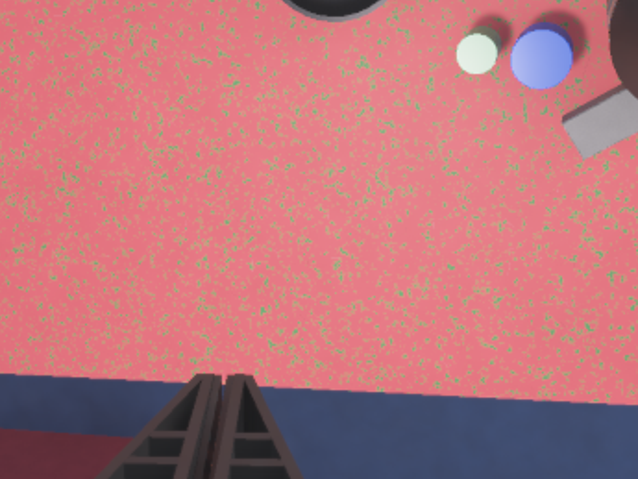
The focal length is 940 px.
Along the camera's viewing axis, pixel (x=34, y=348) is 69.8 cm out.
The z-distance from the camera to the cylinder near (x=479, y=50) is 50.7 cm.
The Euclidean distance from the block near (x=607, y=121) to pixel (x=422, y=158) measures 11.0 cm.
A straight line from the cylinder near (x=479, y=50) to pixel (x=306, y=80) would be 11.3 cm long.
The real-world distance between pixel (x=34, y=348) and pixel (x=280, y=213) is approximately 23.1 cm.
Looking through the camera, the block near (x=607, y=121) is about 51.1 cm away.
